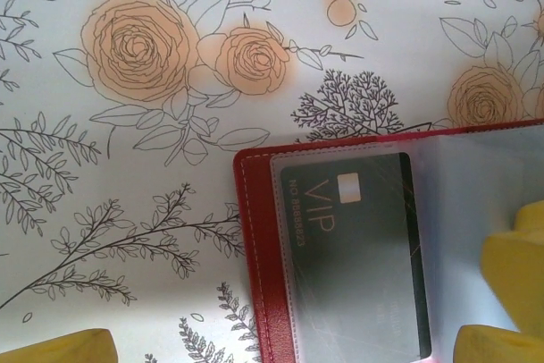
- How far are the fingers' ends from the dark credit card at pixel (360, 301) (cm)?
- The gap is 5.2 centimetres.
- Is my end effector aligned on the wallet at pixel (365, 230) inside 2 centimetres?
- No.
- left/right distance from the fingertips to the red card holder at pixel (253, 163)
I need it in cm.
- Close to 1.2 centimetres to the left.
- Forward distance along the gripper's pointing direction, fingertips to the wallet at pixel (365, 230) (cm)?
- Around 5.0 centimetres to go.
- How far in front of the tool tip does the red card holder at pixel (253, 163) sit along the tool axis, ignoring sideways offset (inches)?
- 2.1 inches in the pointing direction.
